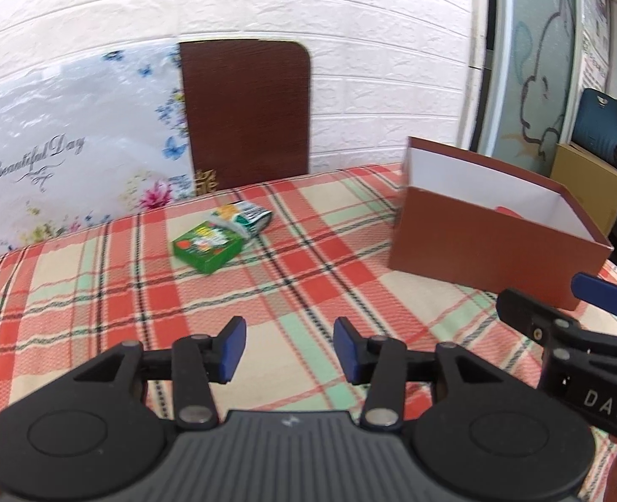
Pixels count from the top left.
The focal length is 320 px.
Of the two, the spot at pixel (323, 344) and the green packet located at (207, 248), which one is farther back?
That's the green packet located at (207, 248).

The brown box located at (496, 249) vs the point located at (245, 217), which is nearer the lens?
The brown box.

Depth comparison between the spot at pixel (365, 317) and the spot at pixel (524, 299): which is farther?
My answer is the spot at pixel (365, 317).

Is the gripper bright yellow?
No, it's black.

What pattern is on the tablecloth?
Plaid

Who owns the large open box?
Unknown

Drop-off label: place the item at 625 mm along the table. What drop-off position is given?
The drop-off position is 625 mm along the table.

